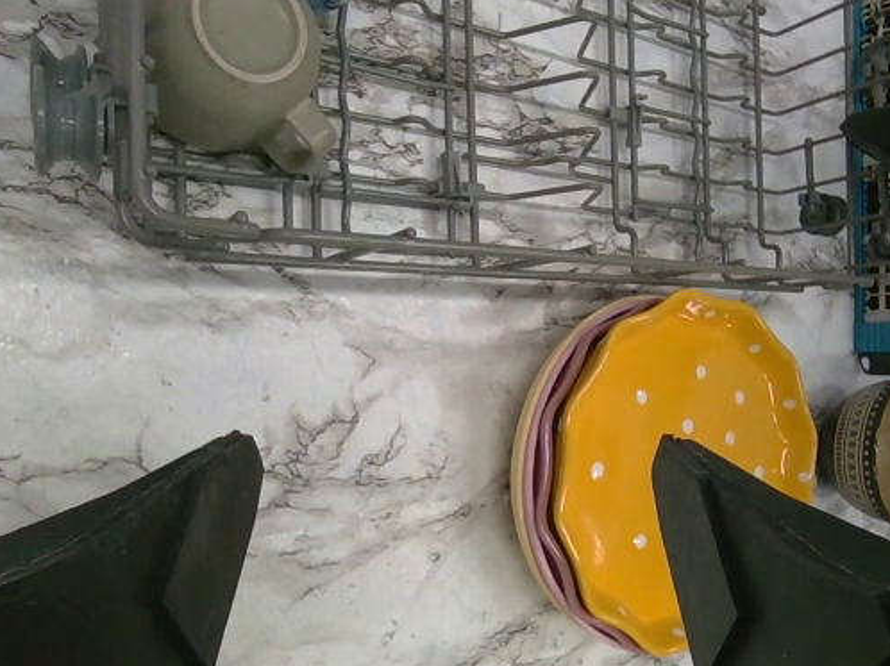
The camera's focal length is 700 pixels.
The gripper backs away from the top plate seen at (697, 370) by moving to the left.
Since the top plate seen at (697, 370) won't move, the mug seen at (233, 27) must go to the right in the image to meet it.
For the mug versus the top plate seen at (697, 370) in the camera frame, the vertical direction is up.
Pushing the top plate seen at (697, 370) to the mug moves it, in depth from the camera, closer
